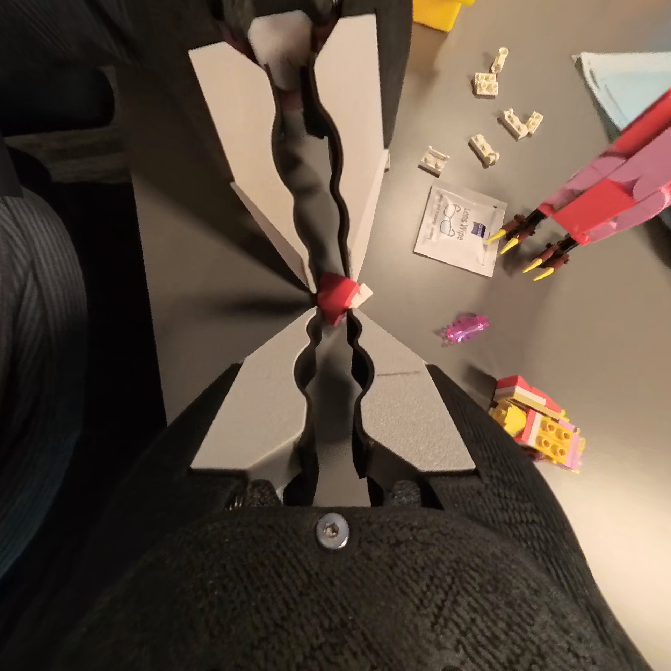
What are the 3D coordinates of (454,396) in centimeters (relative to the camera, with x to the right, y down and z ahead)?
(3.5, 1.8, 8.3)

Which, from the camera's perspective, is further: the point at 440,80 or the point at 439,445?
the point at 440,80

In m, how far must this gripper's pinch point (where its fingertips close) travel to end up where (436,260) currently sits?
0.072

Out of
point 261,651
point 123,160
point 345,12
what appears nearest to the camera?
point 261,651

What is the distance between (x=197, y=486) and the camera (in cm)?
6.1

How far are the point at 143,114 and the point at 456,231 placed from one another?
21.1 centimetres

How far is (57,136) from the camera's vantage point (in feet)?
3.041

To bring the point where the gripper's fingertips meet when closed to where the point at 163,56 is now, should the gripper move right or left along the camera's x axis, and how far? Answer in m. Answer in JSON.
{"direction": "left", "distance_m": 0.059}

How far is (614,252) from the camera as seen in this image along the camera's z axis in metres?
0.185

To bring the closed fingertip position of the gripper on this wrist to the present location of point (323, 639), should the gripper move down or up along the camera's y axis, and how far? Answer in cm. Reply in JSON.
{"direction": "down", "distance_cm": 5.6}

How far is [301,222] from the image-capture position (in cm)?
17.0

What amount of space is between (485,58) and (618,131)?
11.4cm

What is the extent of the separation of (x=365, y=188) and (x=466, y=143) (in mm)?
126

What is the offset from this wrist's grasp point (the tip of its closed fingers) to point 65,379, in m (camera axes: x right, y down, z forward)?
(-0.165, 0.040, 0.019)

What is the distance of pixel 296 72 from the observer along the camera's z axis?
4.87 inches

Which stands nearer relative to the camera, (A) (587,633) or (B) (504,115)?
(A) (587,633)

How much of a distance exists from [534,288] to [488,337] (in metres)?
0.047

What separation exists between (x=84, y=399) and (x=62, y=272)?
0.280 feet

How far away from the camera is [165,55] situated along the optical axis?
9.7cm

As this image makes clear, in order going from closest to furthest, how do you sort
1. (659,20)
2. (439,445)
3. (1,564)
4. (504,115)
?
(439,445)
(1,564)
(504,115)
(659,20)

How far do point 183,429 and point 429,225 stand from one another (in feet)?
0.557

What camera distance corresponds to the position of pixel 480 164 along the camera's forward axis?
0.633ft

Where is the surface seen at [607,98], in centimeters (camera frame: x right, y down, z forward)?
(21.0, -18.3, 21.7)

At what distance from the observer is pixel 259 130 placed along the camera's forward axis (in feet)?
0.364

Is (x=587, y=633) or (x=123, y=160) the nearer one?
(x=587, y=633)

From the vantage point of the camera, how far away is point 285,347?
0.341ft

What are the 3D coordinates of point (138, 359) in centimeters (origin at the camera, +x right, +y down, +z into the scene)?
(-14.7, 1.8, 21.0)
